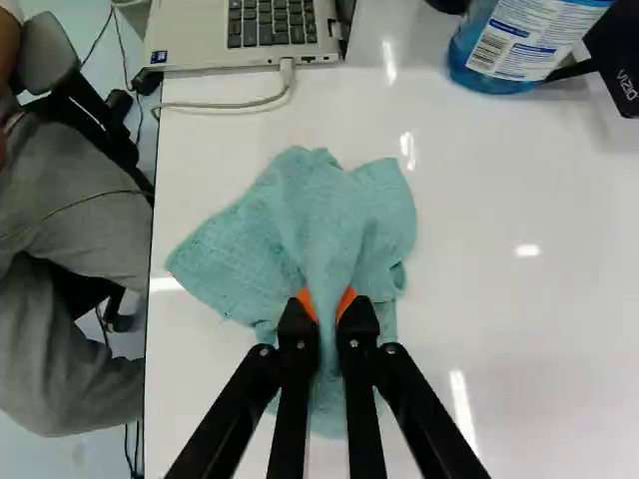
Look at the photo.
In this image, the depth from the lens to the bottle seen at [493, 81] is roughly 24.9 cm.
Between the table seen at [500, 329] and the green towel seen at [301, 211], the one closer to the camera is the green towel.
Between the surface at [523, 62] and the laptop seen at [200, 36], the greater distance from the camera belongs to the laptop seen at [200, 36].
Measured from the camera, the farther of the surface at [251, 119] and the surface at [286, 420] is the surface at [251, 119].
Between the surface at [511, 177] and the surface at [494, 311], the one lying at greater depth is the surface at [511, 177].
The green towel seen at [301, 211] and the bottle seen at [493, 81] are 26.2 cm apart.
